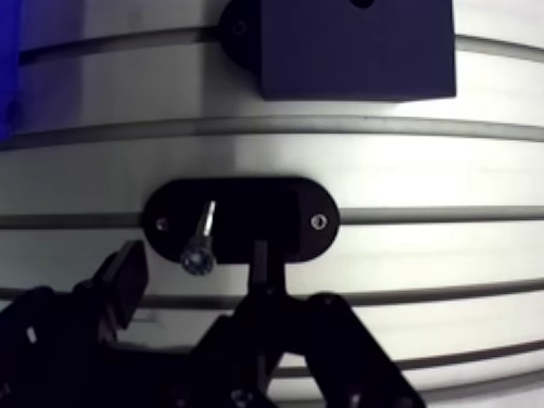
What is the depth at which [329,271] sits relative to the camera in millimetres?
233

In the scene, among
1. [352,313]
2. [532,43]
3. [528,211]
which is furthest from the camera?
[528,211]

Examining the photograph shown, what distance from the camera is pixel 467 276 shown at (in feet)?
0.768

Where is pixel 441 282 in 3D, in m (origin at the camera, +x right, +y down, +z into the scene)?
(0.103, 0.047, 0.234)

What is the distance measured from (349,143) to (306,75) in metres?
0.082

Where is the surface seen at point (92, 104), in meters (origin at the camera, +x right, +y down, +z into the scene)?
(-0.100, -0.056, 0.212)

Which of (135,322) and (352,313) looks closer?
(352,313)

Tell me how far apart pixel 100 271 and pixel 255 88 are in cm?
12.1

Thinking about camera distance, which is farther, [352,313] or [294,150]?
[294,150]

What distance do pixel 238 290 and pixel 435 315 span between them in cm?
12.4

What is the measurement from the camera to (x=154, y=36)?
211 millimetres

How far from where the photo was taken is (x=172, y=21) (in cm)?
20.3

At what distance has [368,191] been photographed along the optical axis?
0.733 ft

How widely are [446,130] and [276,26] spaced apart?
0.131m

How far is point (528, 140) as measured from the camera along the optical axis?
21.9 cm

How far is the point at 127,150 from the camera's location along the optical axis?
21.8cm

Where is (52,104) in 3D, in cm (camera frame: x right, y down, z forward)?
(-12.6, -5.8, 21.2)

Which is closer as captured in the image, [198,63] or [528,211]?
[198,63]

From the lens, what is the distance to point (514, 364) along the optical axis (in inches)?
9.86

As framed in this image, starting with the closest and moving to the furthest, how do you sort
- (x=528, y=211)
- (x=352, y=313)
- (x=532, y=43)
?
(x=352, y=313) < (x=532, y=43) < (x=528, y=211)

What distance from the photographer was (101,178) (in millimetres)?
221

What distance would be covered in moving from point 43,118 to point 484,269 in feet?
0.924
